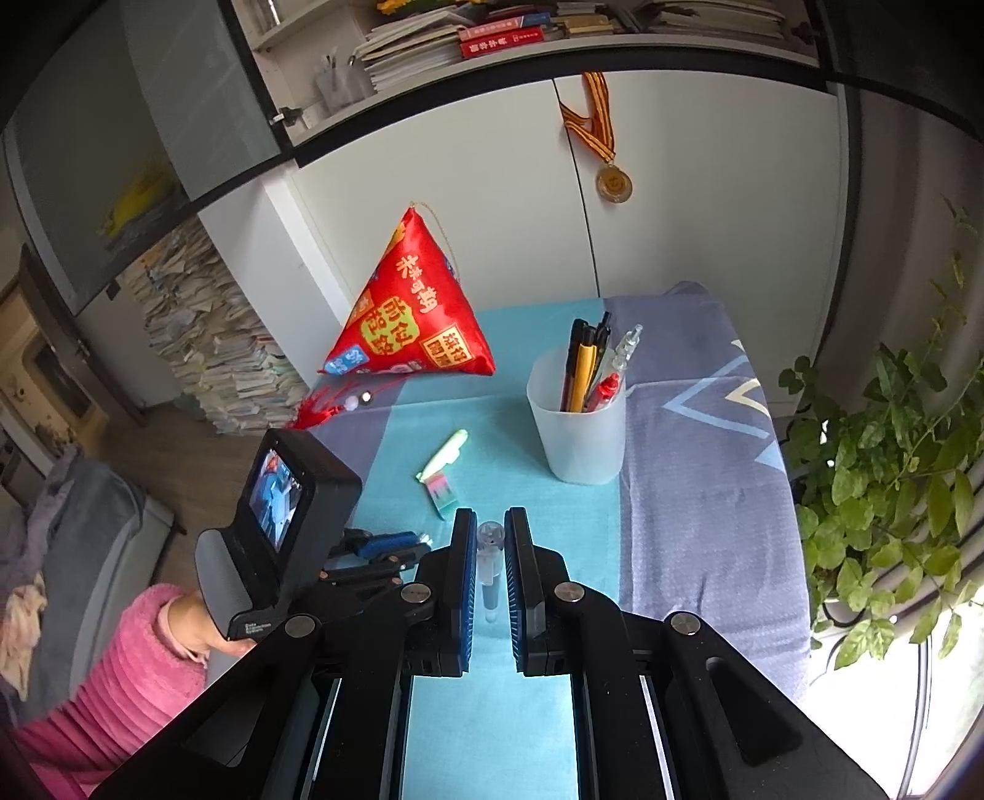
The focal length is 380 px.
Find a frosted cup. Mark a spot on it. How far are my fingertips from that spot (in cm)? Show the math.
Where the fingertips would meet: pixel (491, 525), depth ≈ 12.9 cm
Frosted cup: pixel (582, 445), depth ≈ 26.7 cm
Forward = object depth - fingertip depth = 26.7 - 12.9 = 13.8 cm
Right of the fingertips ≈ 6.7 cm
Down from the fingertips ≈ -1.8 cm
Distance = √(forward² + right² + down²) = √(13.8² + 6.7² + (-1.8)²) = 15.4 cm
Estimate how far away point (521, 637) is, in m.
0.072
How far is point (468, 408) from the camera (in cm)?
40.6
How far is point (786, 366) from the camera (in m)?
0.688
